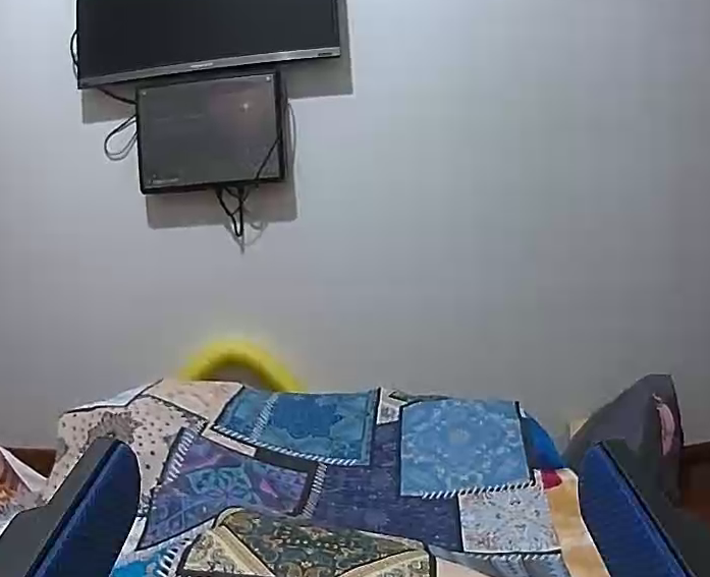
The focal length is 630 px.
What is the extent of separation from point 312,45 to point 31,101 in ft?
2.78

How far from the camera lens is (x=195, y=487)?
771 mm

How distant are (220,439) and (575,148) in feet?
4.02

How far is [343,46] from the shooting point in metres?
1.58

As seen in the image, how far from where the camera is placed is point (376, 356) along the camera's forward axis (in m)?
1.73

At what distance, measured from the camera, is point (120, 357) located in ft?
5.68

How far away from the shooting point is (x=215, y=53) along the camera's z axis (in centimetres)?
152.5

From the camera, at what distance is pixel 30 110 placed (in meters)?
1.62

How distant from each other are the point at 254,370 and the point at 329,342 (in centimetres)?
22.7

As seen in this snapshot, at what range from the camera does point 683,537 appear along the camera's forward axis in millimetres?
95

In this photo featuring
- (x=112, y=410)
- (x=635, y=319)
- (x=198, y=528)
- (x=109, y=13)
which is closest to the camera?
(x=198, y=528)

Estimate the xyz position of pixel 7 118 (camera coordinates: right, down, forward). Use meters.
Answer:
(-1.031, -0.503, 1.620)

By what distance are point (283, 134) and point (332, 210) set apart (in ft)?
0.78

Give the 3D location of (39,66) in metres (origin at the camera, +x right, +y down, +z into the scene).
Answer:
(-0.922, -0.648, 1.596)

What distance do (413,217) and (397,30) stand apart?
0.51 meters

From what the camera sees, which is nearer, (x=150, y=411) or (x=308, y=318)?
(x=150, y=411)

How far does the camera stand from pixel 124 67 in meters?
1.53

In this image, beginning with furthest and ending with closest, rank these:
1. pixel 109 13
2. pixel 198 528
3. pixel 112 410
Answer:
pixel 109 13, pixel 112 410, pixel 198 528

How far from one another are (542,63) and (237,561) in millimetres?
1484

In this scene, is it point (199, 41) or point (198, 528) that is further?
point (199, 41)

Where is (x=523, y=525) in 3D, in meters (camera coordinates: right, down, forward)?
(0.222, 0.313, 0.769)

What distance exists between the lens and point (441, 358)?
1724 mm

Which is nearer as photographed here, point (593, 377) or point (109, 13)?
point (109, 13)
